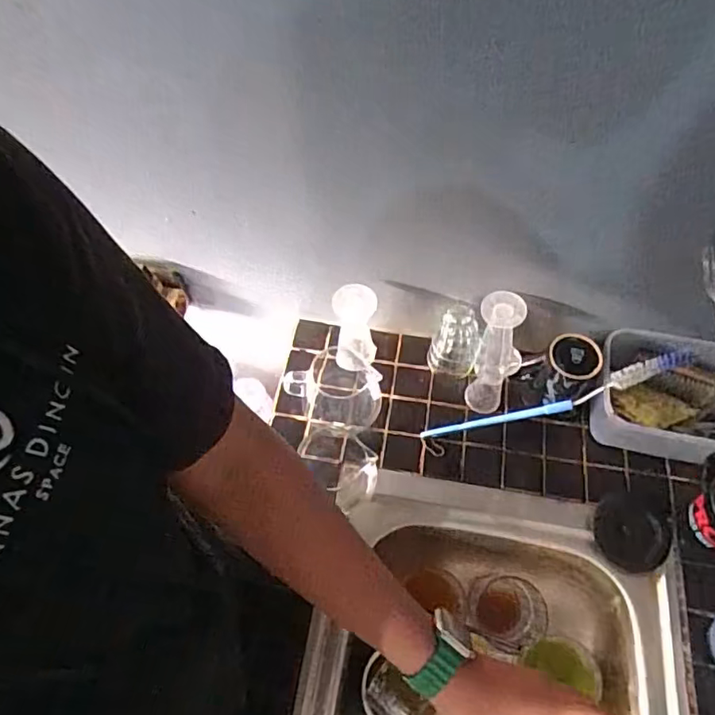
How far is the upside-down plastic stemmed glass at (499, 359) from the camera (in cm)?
70.1
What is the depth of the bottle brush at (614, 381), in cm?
66.7
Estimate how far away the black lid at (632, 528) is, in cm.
64.6
